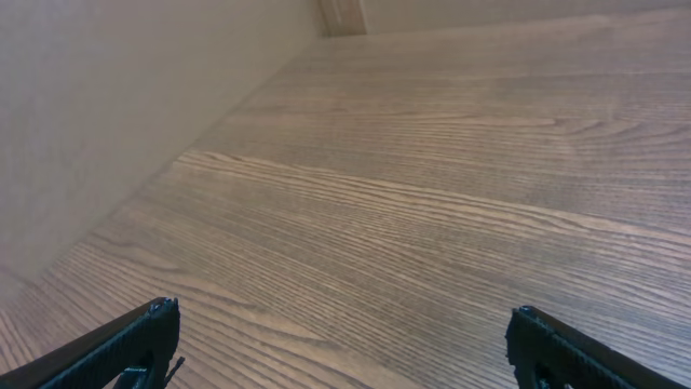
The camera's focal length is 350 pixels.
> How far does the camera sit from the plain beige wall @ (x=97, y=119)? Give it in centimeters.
42.9
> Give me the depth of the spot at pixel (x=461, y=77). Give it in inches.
17.9
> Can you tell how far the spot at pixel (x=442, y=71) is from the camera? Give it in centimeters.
48.0
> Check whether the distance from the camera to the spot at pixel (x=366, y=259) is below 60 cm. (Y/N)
Y.
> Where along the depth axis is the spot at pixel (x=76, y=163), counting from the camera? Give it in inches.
16.5
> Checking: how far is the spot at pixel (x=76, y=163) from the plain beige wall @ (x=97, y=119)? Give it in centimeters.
6.0
